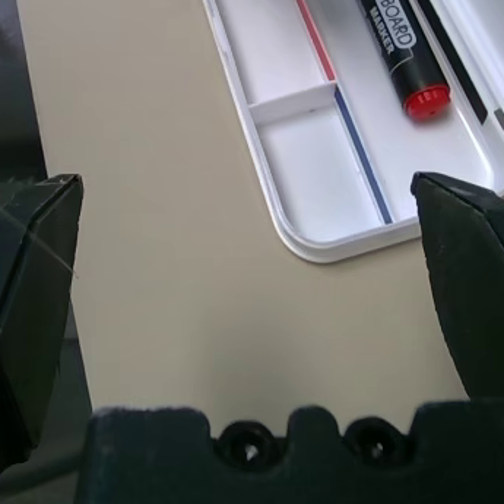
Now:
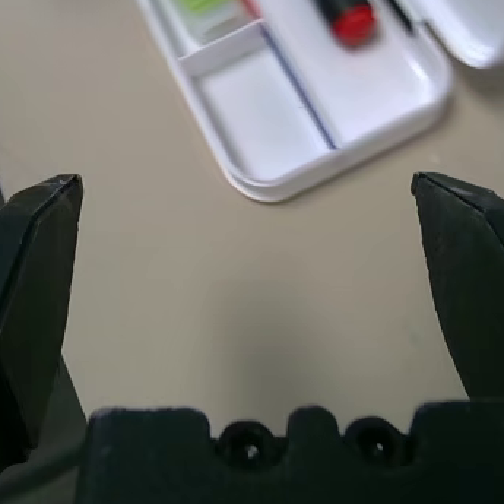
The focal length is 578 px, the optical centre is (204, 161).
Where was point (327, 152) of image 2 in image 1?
[382, 225]
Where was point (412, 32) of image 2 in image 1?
[484, 120]
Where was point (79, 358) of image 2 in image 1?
[102, 383]
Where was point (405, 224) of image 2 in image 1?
hidden
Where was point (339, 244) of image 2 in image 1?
[378, 318]
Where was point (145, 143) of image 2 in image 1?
[200, 181]
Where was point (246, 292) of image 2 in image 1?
[277, 349]
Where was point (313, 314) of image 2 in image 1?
[341, 384]
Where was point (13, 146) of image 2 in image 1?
[71, 160]
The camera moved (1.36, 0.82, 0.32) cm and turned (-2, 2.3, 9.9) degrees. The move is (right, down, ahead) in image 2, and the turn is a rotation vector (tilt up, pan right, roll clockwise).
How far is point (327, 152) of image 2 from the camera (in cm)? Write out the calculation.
Match in image 1: (382, 225)
Lens distortion: small
With the camera's turn undone = (382, 225) rotated by (2, -2.3, -9.9) degrees = (363, 175)
Disparity in x = 363 - 327 = 36 px
Pixels from centre = 363 - 204 = 159 px
Depth = (focal length × move right - pixels from centre × move ahead) / disparity = (578 × 1.36 - 159 × 0.32) / 36 = (786.08 - 50.88) / 36 = 735.2 / 36 = 20.4 cm
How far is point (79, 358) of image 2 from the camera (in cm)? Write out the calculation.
Match in image 1: (102, 383)
Lens distortion: small
With the camera's turn undone = (102, 383) rotated by (2, -2.3, -9.9) degrees = (117, 378)
Disparity in x = 117 - 79 = 38 px
Pixels from centre = 117 - 204 = -87 px
Depth = (focal length × move right - pixels from centre × move ahead) / disparity = (578 × 1.36 - (-87) × 0.32) / 38 = (786.08 - (-27.84)) / 38 = 813.92 / 38 = 21.4 cm
